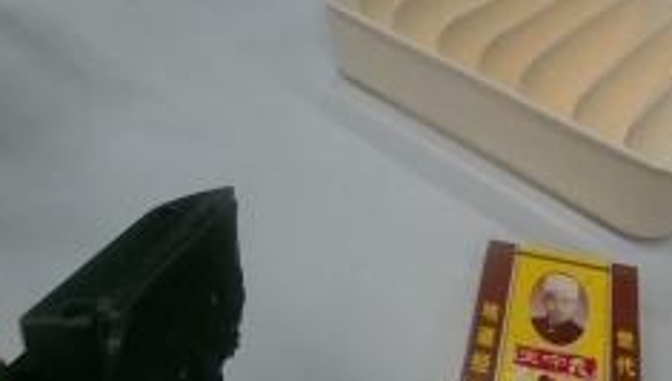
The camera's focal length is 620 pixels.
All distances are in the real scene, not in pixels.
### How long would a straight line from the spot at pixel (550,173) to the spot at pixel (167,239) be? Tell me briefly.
Straight line: 23.4 centimeters.

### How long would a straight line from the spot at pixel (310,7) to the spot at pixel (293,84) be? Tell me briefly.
Straight line: 9.2 centimeters.

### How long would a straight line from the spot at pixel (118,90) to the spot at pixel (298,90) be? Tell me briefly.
Straight line: 9.9 centimeters.

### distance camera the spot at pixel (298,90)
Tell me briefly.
Estimated at 36.2 centimeters.

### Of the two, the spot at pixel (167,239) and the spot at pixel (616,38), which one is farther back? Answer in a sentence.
The spot at pixel (616,38) lies farther out.

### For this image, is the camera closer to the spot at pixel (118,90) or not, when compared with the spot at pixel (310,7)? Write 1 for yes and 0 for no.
1

